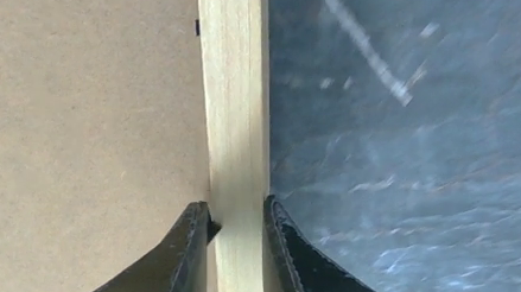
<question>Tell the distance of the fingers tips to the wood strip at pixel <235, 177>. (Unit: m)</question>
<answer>0.010 m.</answer>
